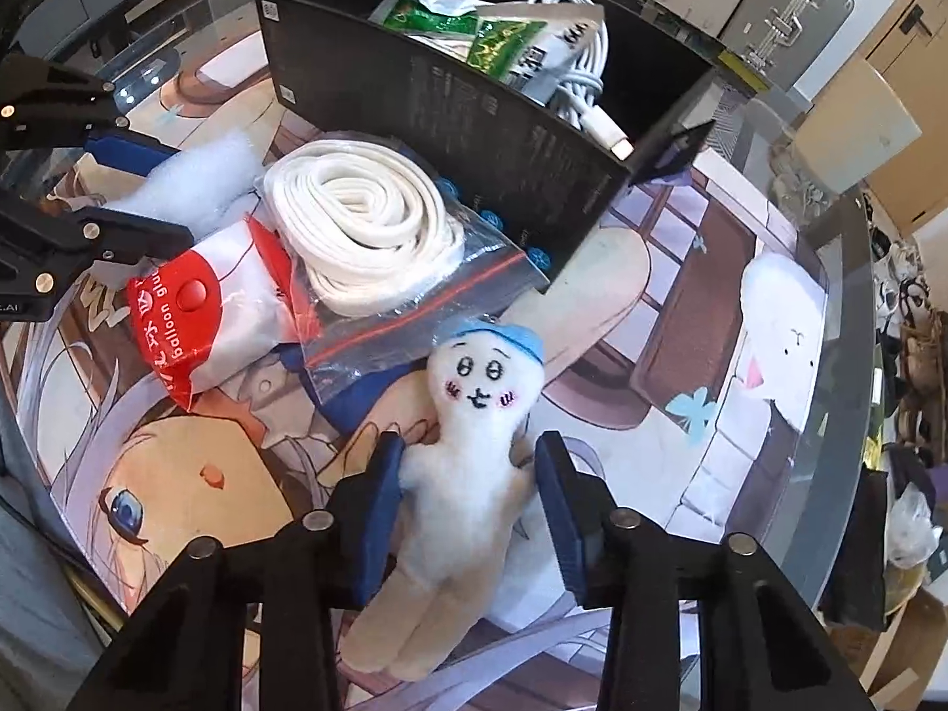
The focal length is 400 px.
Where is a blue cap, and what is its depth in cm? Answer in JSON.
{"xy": [524, 339], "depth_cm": 12.4}
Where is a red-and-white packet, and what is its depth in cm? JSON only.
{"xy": [211, 310], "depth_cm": 11.1}
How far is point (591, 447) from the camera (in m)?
0.137
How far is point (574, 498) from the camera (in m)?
0.087
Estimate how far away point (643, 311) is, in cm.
15.7
